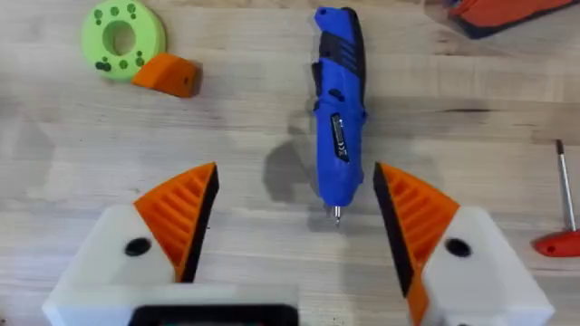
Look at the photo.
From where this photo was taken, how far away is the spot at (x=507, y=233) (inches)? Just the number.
14.6
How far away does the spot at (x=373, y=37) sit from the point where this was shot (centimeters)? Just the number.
36.0
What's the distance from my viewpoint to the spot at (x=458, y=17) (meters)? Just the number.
0.352
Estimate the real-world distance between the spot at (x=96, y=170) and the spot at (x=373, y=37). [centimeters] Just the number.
35.5
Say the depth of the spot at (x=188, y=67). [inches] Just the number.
13.7
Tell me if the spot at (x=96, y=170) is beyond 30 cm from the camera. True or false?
true
